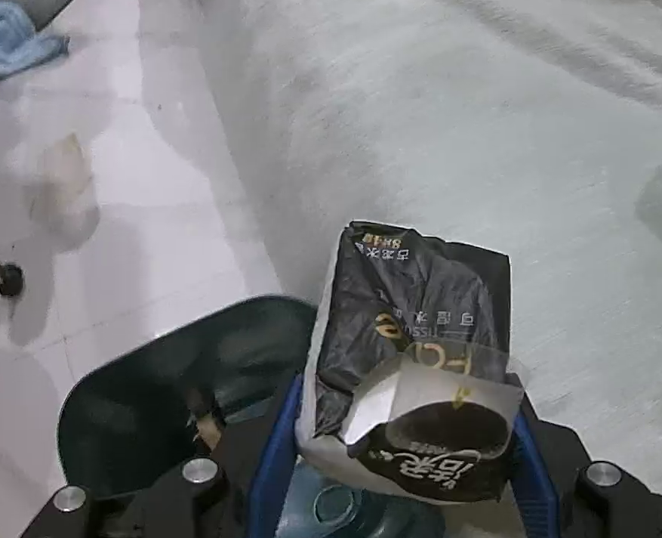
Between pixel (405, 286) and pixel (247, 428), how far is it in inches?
2.2

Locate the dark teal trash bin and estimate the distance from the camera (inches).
(158, 381), 13.4 inches

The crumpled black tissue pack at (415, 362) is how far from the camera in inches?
4.0

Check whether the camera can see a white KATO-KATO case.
no

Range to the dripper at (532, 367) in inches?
dripper not visible

